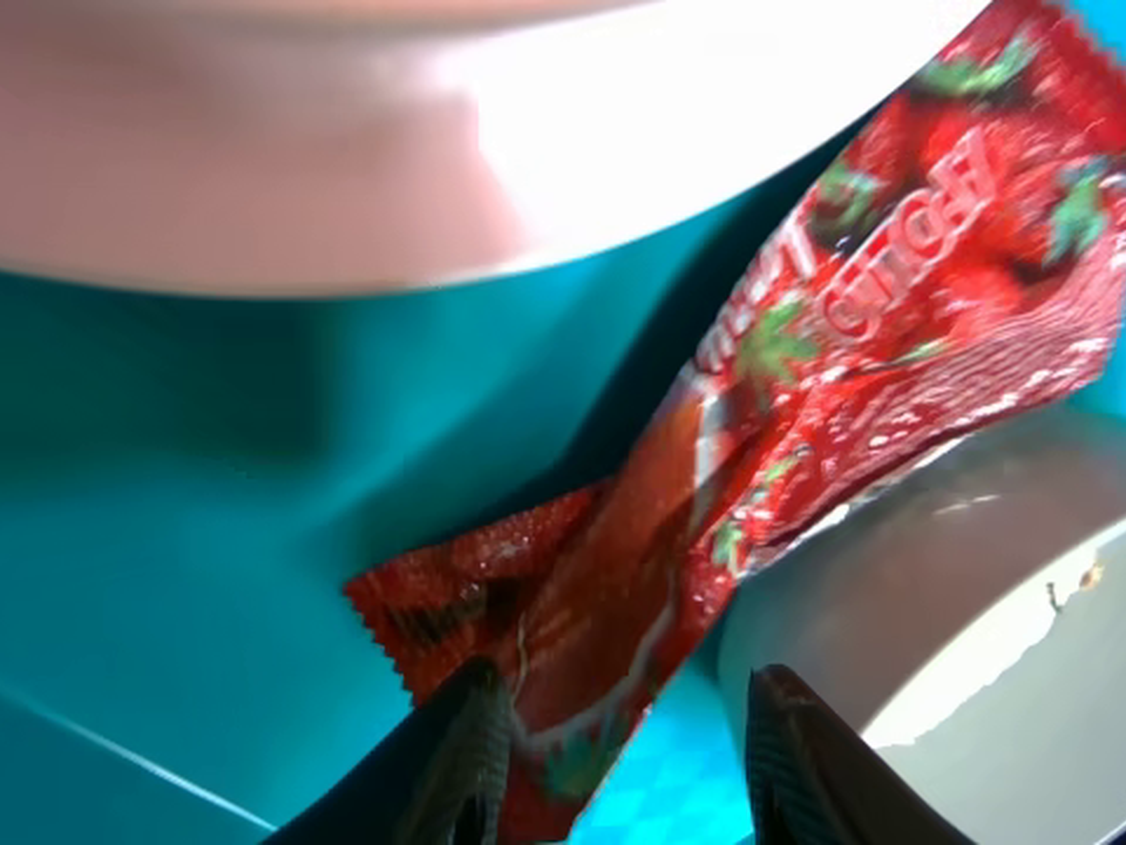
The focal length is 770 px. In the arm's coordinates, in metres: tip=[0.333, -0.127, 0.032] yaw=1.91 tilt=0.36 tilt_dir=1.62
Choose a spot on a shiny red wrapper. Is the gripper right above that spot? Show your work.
Shiny red wrapper: at (923, 313)
Spot straight below the gripper: (602, 647)
Offset right in the image ≈ 0.047 m
Offset up in the image ≈ 0.038 m
Image right, in the arm's axes = (cos(yaw), sin(yaw)) = (cos(1.91), sin(1.91)) = (-0.333, 0.943)
Image up, in the arm's axes = (-sin(yaw), cos(yaw)) = (-0.943, -0.333)
Move = offset right × image right + offset up × image up = 0.047 × (-0.333, 0.943) + 0.038 × (-0.943, -0.333) = (-0.051, 0.032) m
Goal = tip + move = (0.333, -0.127) + (-0.051, 0.032) = (0.282, -0.095) m
Length of the move = √((-0.051)² + 0.032²) = 0.060 m
Lined up (within 0.02 m)? 0.060 ≥ 0.02, so no
